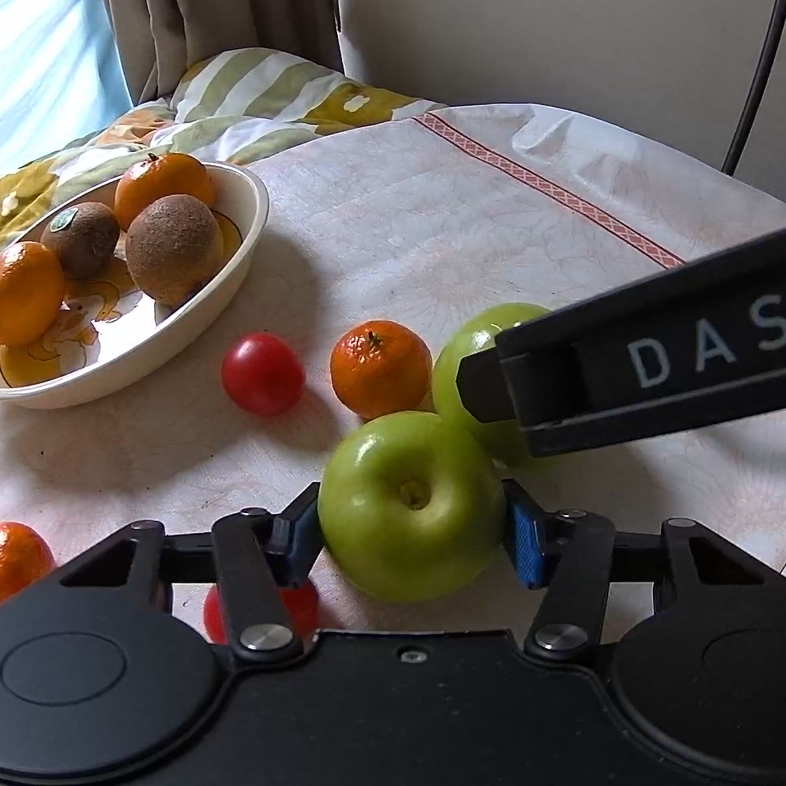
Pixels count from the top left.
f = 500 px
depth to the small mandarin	0.121 m.
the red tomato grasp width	0.034 m.
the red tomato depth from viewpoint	0.178 m.
